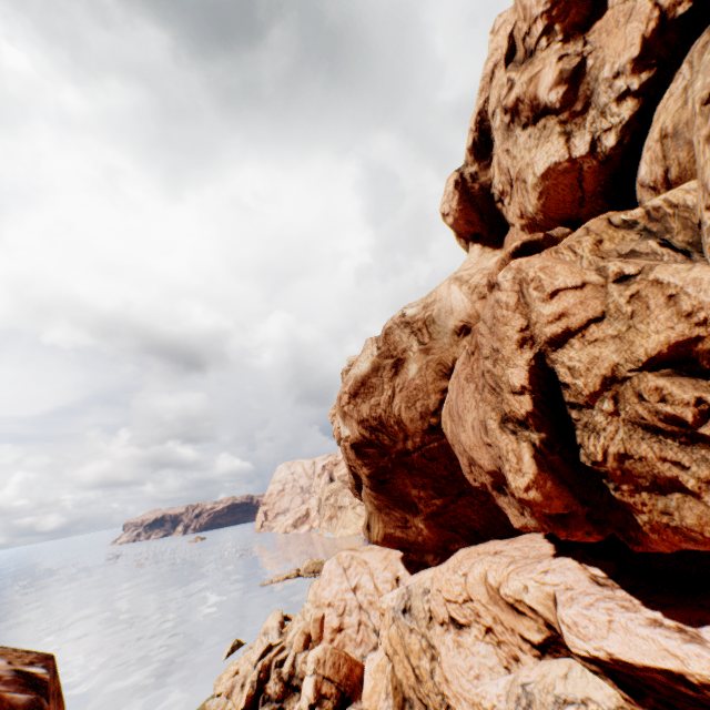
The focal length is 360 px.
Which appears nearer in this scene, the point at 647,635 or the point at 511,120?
the point at 647,635

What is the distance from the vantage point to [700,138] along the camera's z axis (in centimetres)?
665

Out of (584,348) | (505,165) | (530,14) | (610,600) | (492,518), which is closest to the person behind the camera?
(584,348)

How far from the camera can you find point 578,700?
1128 cm

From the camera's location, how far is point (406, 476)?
21.7 m

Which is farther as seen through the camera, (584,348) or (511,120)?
(511,120)

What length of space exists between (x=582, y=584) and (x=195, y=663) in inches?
1871

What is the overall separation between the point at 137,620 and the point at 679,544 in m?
78.8

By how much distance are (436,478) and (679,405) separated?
1577 cm

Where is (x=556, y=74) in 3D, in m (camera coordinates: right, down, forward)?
(6.35, -8.83, 11.19)

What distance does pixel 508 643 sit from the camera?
14.5 meters

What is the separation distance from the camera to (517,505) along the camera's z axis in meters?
13.2

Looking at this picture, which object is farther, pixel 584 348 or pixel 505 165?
pixel 505 165

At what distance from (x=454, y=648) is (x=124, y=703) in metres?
38.6

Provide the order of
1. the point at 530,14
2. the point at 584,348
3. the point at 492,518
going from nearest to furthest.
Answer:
the point at 584,348 < the point at 530,14 < the point at 492,518

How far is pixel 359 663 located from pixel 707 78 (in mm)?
33776

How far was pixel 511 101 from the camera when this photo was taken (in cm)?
1297

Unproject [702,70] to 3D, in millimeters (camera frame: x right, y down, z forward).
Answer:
(7187, -5880, 7336)

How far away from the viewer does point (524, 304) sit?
9.46 m

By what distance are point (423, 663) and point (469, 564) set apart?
8.34 m

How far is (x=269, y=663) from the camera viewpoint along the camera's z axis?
1127 inches

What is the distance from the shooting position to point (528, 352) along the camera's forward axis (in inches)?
372

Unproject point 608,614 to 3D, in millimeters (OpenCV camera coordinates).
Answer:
(7213, 7371, 10102)
